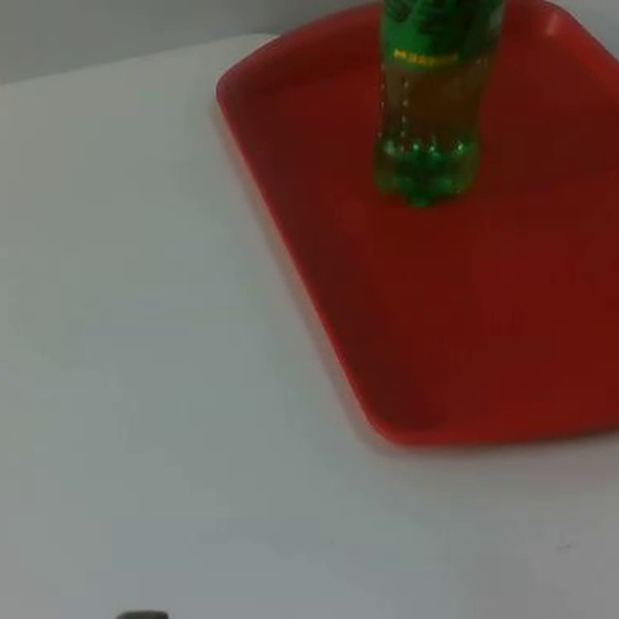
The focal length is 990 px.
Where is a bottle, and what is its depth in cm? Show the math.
Location: (437, 39)
Edges: (382, 97), (480, 103)
Size in pixels = sqrt((480 - 382)^2 + (103 - 97)^2) = 98 px
Actual size ≈ 5.3 cm
Depth = focal length * actual size / size in pixels = 990 * 5.3 / 98 = 53.5 cm
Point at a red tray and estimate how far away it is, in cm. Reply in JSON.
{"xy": [535, 307], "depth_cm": 54.1}
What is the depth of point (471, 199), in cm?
60.3
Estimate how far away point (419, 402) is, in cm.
50.8
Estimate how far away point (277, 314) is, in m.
0.56
